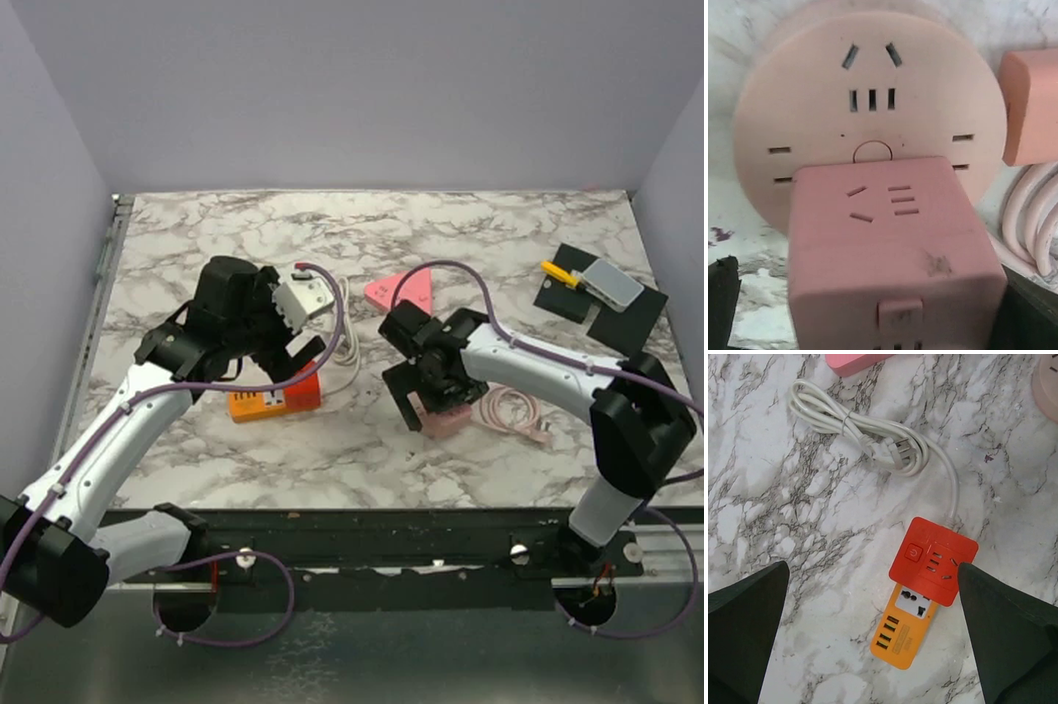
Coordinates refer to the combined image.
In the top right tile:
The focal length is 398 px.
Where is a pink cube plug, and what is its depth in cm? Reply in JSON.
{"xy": [890, 264], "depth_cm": 10.6}
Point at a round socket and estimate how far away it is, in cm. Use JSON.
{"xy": [870, 91], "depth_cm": 13.0}
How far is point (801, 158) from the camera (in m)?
0.142
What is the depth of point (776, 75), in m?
0.123
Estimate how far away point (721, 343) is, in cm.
13.0
